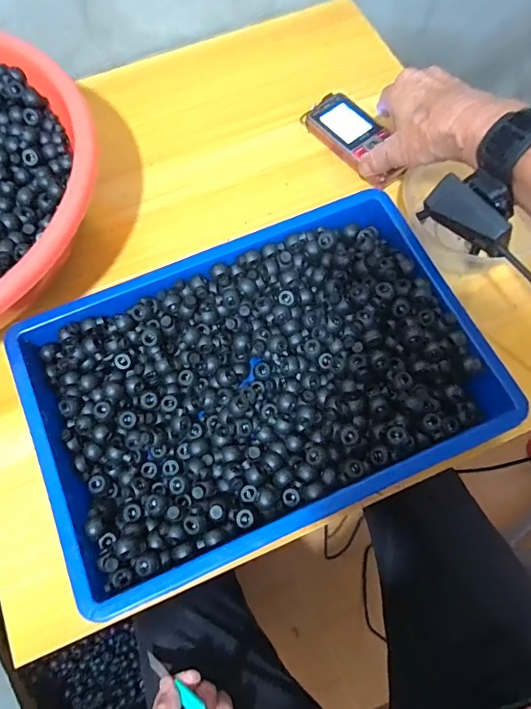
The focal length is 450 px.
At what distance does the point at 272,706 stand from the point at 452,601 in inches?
8.48

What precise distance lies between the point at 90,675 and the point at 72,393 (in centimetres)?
59.9

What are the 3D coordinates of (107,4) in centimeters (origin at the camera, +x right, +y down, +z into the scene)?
(-18.0, -39.5, 53.1)

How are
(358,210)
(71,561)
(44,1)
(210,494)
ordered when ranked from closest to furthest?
1. (71,561)
2. (210,494)
3. (358,210)
4. (44,1)

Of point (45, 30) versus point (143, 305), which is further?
point (45, 30)

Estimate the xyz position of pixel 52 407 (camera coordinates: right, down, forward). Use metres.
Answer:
(-0.186, 0.047, 0.388)

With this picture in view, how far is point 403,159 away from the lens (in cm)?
43.3

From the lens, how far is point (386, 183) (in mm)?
505

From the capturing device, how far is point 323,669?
2.464 feet

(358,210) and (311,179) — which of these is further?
(311,179)

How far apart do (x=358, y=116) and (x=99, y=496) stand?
488 mm

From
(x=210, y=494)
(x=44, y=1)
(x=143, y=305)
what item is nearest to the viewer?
(x=210, y=494)

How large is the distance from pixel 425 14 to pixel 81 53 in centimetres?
53.1

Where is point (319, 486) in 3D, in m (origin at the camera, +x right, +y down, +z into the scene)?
(0.041, 0.103, 0.347)

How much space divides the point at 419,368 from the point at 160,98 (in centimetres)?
45.8

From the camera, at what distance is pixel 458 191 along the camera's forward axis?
375 mm

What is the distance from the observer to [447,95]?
392mm

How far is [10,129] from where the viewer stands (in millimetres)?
448

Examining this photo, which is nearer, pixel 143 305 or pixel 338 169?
pixel 143 305

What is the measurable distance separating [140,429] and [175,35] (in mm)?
515

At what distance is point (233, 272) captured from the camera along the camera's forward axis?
42.4 centimetres

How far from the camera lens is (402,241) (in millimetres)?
425

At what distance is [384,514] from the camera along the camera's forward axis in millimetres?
544
